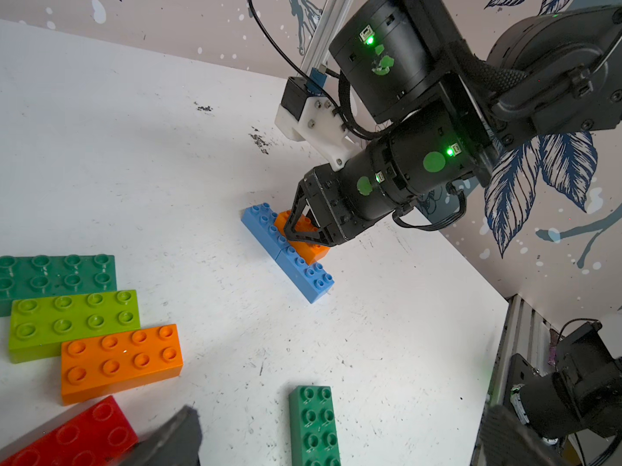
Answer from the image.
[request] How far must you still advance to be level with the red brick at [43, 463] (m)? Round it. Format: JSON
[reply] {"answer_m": 0.02}
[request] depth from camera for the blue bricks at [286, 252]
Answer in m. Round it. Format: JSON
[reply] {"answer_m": 0.33}
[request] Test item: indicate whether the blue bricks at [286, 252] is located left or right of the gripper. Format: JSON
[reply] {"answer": "left"}
